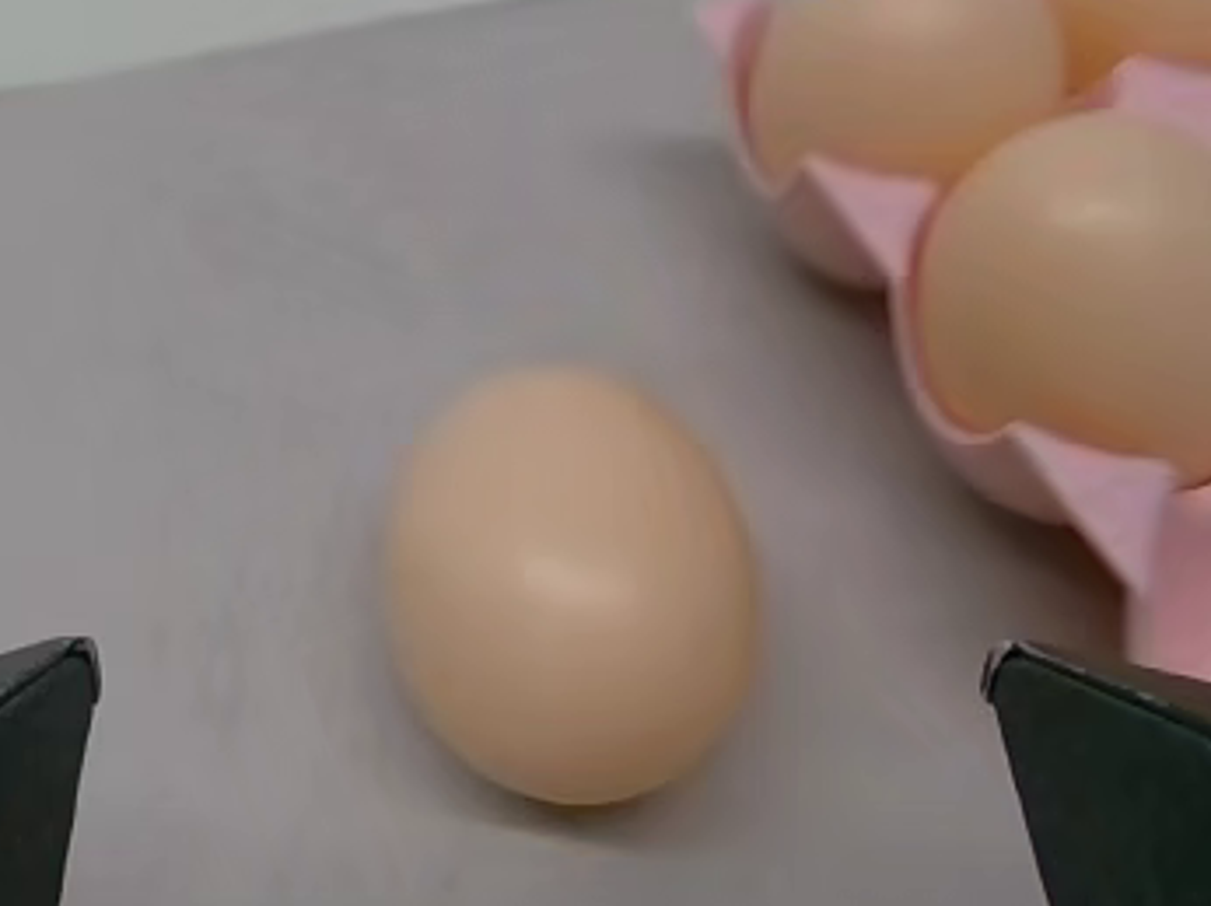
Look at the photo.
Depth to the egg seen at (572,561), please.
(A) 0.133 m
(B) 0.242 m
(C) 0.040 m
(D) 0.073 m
A
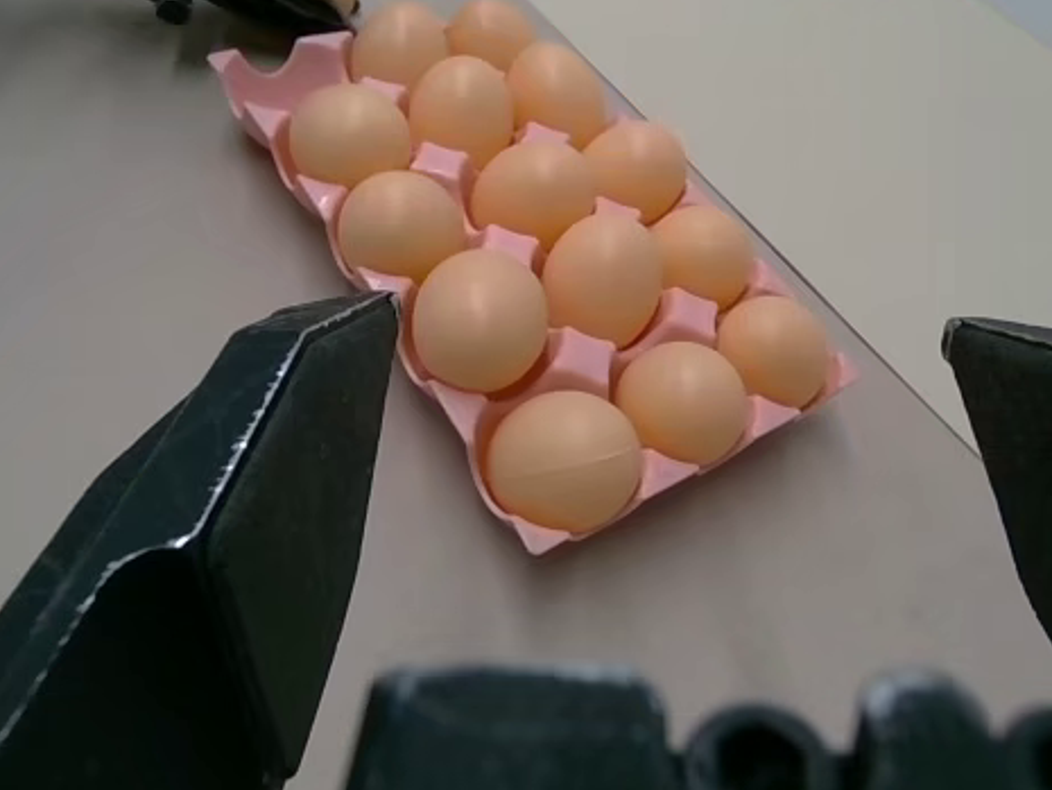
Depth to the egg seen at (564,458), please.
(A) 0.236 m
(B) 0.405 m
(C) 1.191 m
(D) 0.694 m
A
